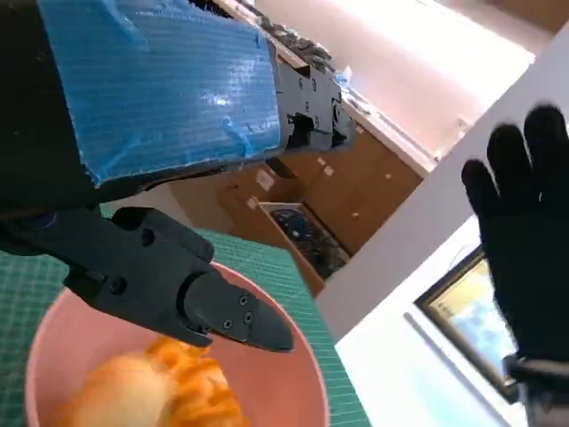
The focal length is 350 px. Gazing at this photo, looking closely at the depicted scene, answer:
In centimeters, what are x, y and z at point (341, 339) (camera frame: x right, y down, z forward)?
(16.7, 35.3, 99.4)

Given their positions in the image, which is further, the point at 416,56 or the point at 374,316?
the point at 416,56

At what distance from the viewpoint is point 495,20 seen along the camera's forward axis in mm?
1518

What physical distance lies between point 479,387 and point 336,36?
6.375ft

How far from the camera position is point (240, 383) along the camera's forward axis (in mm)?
305

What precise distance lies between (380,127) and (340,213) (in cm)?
48.4

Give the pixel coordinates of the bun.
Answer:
(124, 396)

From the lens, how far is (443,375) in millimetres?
944

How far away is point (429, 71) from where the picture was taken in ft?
5.70

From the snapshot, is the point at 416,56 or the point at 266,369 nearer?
the point at 266,369

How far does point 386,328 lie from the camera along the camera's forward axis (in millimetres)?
1057

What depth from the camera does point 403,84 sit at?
5.972 feet

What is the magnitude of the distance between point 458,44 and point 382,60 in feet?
1.25

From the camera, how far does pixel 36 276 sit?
0.30m

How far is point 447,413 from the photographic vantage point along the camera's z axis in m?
0.92

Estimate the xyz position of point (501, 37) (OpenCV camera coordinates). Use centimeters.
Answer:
(96.4, -78.5, 152.2)

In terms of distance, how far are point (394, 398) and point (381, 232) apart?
1.587ft

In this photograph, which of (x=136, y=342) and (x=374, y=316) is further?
(x=374, y=316)
